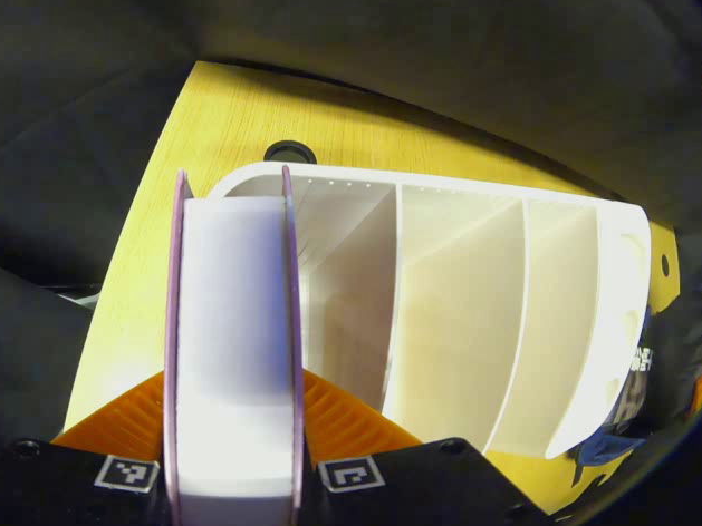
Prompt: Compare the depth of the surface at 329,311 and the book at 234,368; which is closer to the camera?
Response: book at 234,368

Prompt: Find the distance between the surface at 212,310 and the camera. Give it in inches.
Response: 4.0

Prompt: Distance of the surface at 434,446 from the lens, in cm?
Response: 8.6

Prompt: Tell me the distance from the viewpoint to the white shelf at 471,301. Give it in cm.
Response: 23.3

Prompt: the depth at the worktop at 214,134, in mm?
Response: 333

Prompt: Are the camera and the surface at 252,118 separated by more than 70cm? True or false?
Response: false

